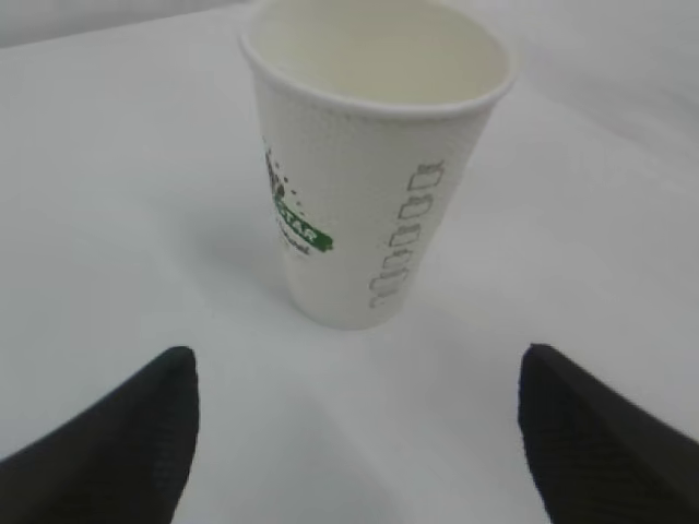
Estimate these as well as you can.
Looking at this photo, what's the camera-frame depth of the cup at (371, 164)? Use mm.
around 159 millimeters
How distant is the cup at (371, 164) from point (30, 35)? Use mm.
around 363 millimeters
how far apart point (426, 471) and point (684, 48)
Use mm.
around 499 millimeters
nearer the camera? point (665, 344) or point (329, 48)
point (329, 48)
